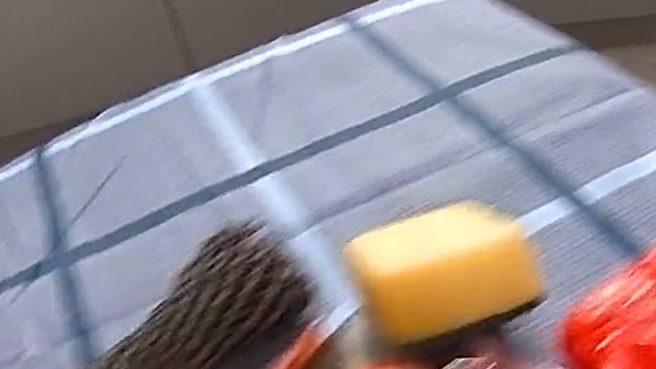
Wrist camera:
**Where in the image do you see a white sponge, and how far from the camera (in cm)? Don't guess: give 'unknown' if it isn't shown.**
unknown

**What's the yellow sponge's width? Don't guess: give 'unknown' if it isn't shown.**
~5.6 centimetres.

